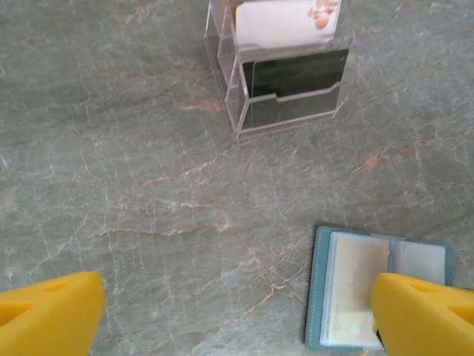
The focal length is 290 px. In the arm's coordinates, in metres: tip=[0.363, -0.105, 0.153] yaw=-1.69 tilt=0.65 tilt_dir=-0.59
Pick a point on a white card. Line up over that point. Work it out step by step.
White card: at (284, 21)
Spot straight below the gripper: (180, 244)
Error right in the image ≈ 0.067 m
Error up in the image ≈ 0.163 m
Image right, in the arm's axes = (cos(yaw), sin(yaw)) = (cos(-1.69), sin(-1.69)) = (-0.119, -0.993)
Image up, in the arm's axes = (-sin(yaw), cos(yaw)) = (0.993, -0.119)
Move = error right × image right + error up × image up = 0.067 × (-0.119, -0.993) + 0.163 × (0.993, -0.119) = (0.154, -0.086) m
New position = tip + move = (0.363, -0.105) + (0.154, -0.086) = (0.517, -0.191) m
Distance to move = √(0.154² + (-0.086)²) = 0.176 m
Lined up before the move (within 0.02 m)? 0.176 ≥ 0.02, so no
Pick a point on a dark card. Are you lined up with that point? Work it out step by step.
Dark card: at (297, 70)
Spot straight below the gripper: (180, 244)
Error right in the image ≈ 0.079 m
Error up in the image ≈ 0.130 m
Image right, in the arm's axes = (cos(yaw), sin(yaw)) = (cos(-1.69), sin(-1.69)) = (-0.119, -0.993)
Image up, in the arm's axes = (-sin(yaw), cos(yaw)) = (0.993, -0.119)
Move = error right × image right + error up × image up = 0.079 × (-0.119, -0.993) + 0.130 × (0.993, -0.119) = (0.120, -0.094) m
New position = tip + move = (0.363, -0.105) + (0.120, -0.094) = (0.483, -0.199) m
Distance to move = √(0.120² + (-0.094)²) = 0.152 m
Lined up (within 0.02 m)? 0.152 ≥ 0.02, so no
